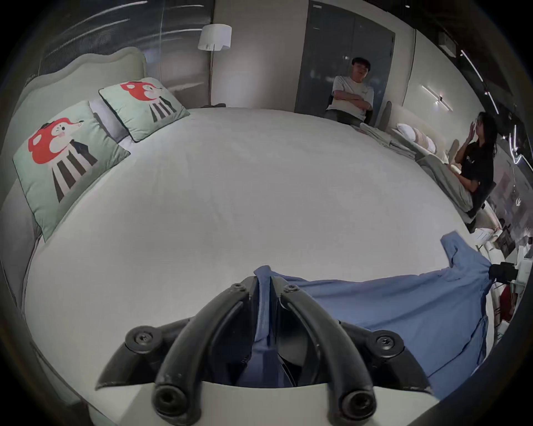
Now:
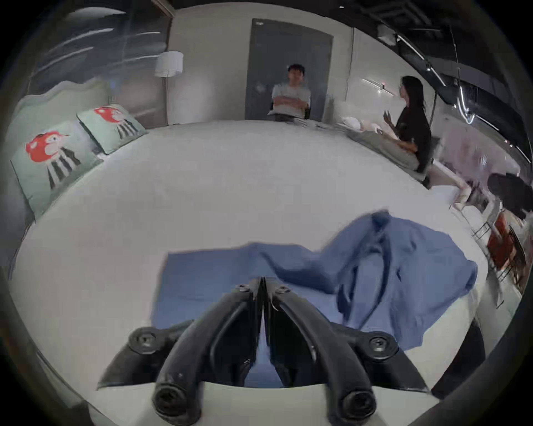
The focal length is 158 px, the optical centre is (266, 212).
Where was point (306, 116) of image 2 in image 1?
[366, 119]
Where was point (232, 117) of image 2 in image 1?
[282, 102]
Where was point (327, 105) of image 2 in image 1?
[383, 107]
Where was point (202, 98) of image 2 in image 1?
[251, 78]
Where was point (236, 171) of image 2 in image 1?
[345, 254]
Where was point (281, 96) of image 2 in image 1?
[343, 91]
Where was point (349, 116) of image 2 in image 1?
[404, 123]
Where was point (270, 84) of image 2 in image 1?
[327, 73]
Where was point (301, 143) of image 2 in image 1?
[388, 179]
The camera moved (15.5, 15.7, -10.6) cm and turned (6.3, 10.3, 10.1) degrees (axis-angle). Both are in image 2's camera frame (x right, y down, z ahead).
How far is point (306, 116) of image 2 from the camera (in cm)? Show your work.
Same point in image 1: (366, 119)
Lens distortion: too large to triangulate
Estimated depth ≈ 158.6 cm
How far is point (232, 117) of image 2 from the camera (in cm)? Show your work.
Same point in image 1: (282, 102)
Lens distortion: too large to triangulate
Estimated depth ≈ 232.5 cm
